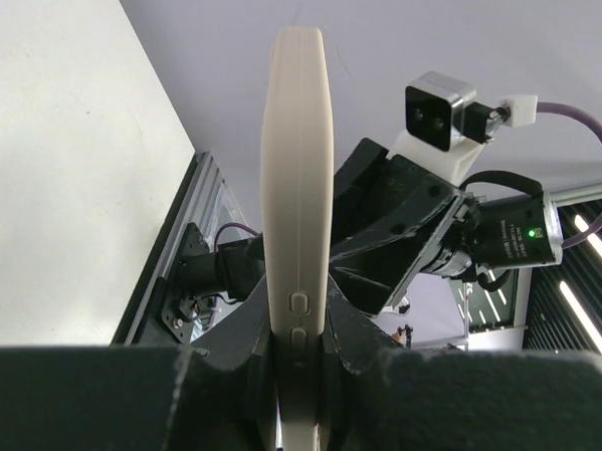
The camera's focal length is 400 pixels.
<question>which one closer to camera, the point at [570, 293] or the point at [275, 286]? Return JSON.</question>
<answer>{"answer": "point at [275, 286]"}</answer>
<question>Along the viewing direction, how far away is the point at [358, 104] (centimetres)? Return JSON.</question>
<answer>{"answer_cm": 73.6}</answer>
<question>What depth does the camera see the point at [107, 271] at (centimetres)? Return JSON.</question>
<answer>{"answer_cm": 44.1}</answer>
<question>Tell me the distance from the camera to the point at [123, 2]. [centimetres] Return JSON.</question>
<answer>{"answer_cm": 62.3}</answer>
<question>Depth to the point at [35, 44], please. [centimetres] Return JSON.</question>
<answer>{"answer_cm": 40.6}</answer>
